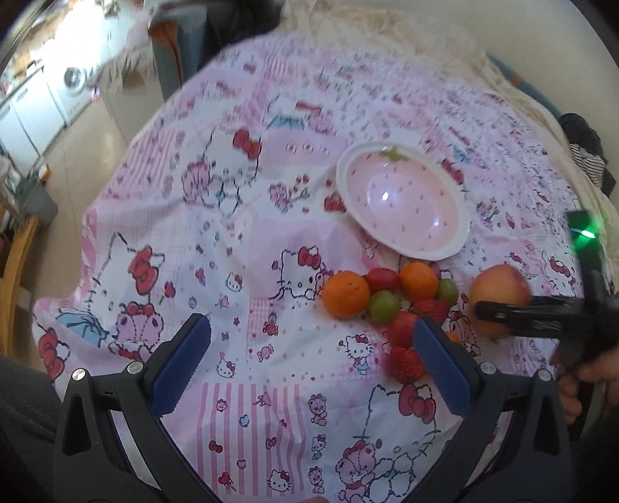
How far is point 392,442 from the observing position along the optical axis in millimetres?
149

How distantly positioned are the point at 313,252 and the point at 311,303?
0.050 metres

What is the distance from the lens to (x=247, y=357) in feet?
0.616

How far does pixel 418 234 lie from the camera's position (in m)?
0.288

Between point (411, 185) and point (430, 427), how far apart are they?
31.7 centimetres

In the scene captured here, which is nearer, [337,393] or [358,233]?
[337,393]

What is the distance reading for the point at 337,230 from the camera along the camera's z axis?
0.253m

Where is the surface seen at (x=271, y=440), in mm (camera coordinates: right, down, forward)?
(-29, 138, 128)

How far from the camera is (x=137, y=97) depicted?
492mm

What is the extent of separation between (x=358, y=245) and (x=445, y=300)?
4.38 inches

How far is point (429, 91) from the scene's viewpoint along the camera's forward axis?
1.591 ft

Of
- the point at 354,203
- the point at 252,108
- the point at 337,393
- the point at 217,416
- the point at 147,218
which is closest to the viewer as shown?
the point at 217,416

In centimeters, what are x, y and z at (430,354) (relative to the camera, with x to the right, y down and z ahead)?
(5.2, 4.6, 8.7)

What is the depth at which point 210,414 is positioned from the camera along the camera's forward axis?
0.132m

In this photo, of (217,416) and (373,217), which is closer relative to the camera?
(217,416)

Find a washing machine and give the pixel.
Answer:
(74, 81)

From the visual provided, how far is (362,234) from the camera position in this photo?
263mm

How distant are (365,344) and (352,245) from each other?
10.6 centimetres
